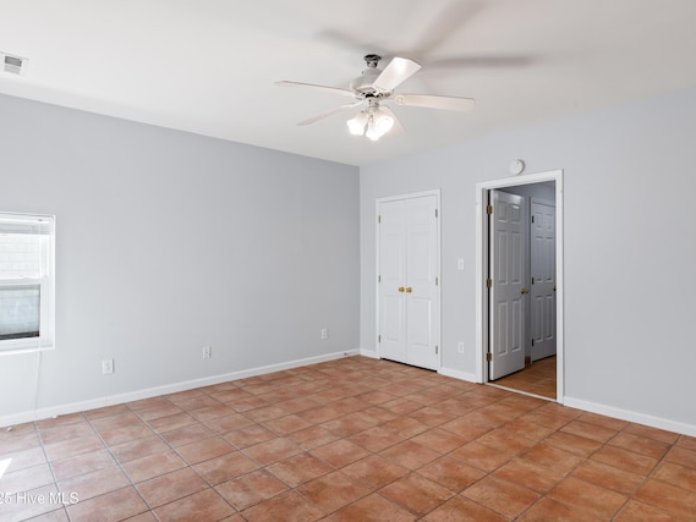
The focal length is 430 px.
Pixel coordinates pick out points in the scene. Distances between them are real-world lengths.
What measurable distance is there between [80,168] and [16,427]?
7.04 ft

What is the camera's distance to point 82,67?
293 cm

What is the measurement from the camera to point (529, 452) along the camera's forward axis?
2900mm

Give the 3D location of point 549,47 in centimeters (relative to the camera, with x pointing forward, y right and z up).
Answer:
(253, 120, 128)

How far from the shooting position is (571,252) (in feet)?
12.3

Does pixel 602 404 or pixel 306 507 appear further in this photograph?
pixel 602 404

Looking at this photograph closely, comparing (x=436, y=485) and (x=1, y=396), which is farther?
(x=1, y=396)

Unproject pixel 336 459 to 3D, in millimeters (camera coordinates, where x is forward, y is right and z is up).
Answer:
(2856, -71, -1318)

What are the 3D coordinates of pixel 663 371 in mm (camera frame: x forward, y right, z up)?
(3249, 2436, -849)

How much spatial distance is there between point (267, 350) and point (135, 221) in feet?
6.46

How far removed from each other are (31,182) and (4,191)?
0.62ft

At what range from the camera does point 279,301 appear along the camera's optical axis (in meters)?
5.06

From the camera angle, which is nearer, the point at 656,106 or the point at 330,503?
the point at 330,503

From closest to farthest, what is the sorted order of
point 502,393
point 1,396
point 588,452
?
1. point 588,452
2. point 1,396
3. point 502,393

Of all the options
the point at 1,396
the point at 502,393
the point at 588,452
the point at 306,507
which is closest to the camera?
the point at 306,507

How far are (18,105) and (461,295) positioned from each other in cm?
435

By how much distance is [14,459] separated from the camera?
9.48 feet

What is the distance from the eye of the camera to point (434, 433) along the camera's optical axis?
3242 mm

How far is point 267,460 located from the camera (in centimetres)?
285

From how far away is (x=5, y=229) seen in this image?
3.52 m

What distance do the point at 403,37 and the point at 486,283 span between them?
110 inches

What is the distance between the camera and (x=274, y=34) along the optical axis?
2.46 m

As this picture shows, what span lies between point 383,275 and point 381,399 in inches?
76.2
